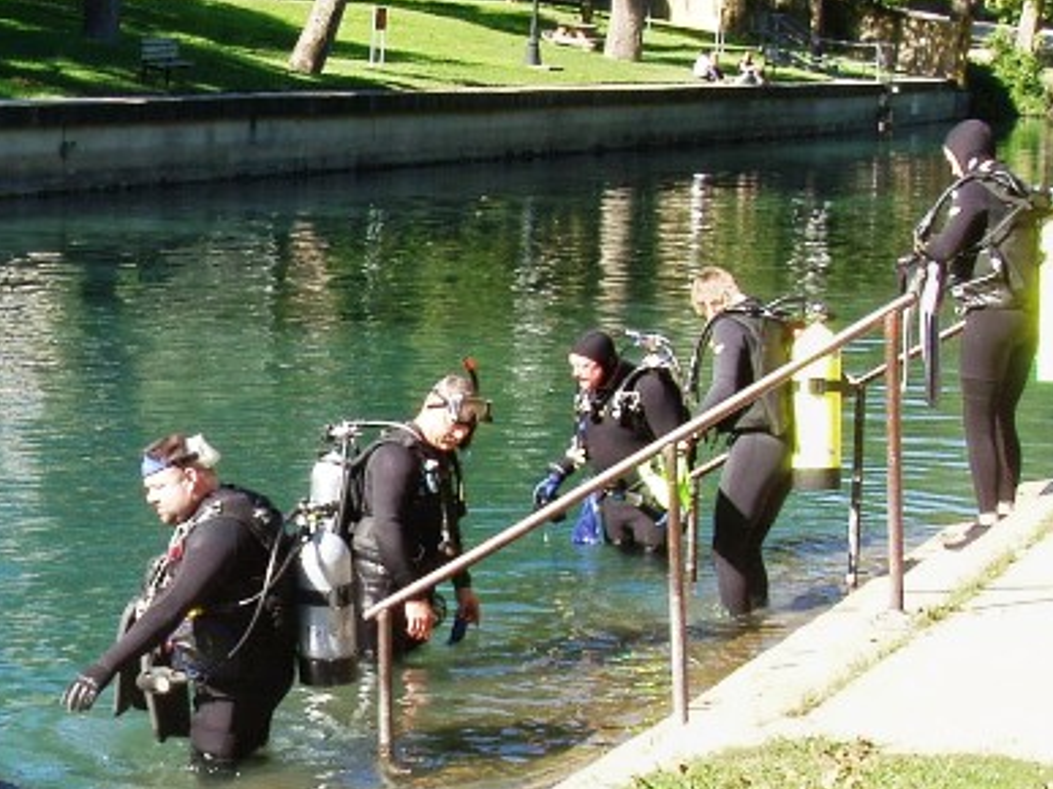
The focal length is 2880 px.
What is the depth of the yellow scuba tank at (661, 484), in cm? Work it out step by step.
Edges: (638, 480), (694, 480)
True size: about 28.6 cm
Apparent size = 694 - 638 = 56 px
Depth = focal length * true size / apparent size = 2880 * 28.6 / 56 = 1470.9 cm
